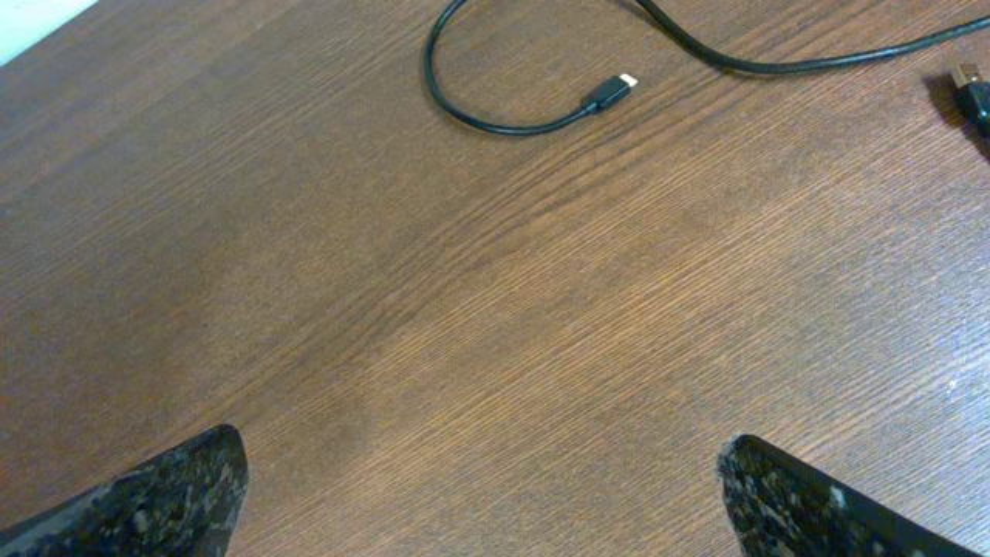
For a straight-on approach to the plug at [964, 70], shift the end effector 24.8 centimeters right and 5.5 centimeters up.
Looking down the gripper's axis, the fingertips are behind the plug at [964, 70] by 21.6 centimeters.
